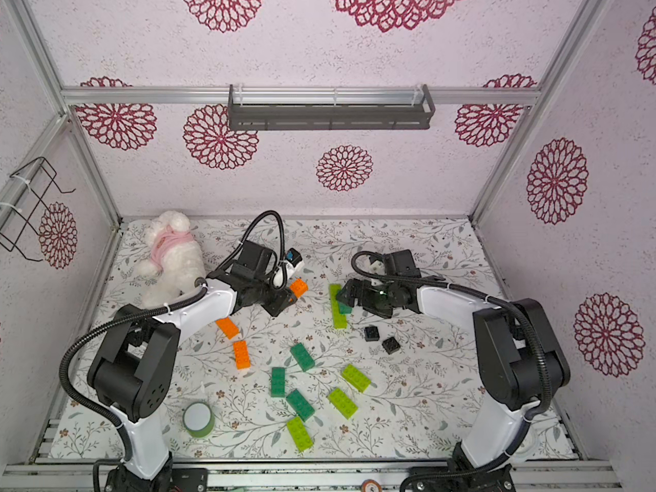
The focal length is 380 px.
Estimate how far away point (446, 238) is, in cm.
118.6
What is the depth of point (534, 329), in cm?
52.2
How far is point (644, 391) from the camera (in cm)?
71.5
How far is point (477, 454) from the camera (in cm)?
63.7
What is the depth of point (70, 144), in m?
1.023
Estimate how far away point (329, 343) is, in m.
0.960
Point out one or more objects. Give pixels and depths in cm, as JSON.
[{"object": "green tape roll", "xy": [198, 417], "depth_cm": 80.4}, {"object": "lime lego brick", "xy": [344, 404], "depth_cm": 84.6}, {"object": "black small lego", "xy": [391, 345], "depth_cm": 94.1}, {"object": "lime lego brick", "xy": [299, 434], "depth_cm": 80.8}, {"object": "black wire basket", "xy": [7, 223], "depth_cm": 73.6}, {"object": "lime lego brick", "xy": [353, 375], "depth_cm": 89.1}]
